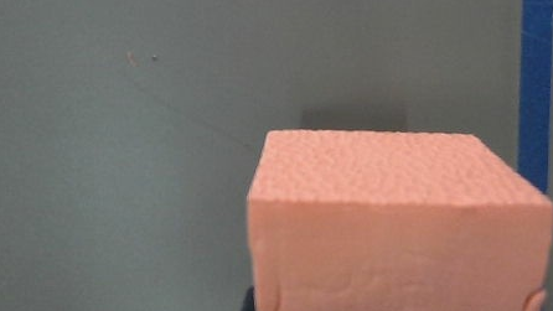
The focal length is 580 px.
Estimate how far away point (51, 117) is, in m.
0.189
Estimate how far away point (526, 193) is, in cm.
12.2
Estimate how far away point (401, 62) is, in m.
0.185
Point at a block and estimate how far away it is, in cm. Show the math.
Position in the image: (399, 245)
Opposite edges: (253, 267), (546, 267)
Size in the image = 546 - 253 = 293 px
Actual size: about 6.0 cm
Depth = focal length * actual size / size in the image = 580 * 6.0 / 293 = 11.9 cm
